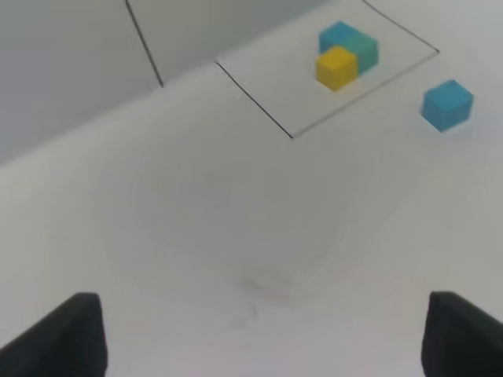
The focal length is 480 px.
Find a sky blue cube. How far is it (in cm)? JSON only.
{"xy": [447, 103], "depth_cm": 57.1}
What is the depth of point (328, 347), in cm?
46.1
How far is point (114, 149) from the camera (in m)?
0.73
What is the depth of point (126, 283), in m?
0.57
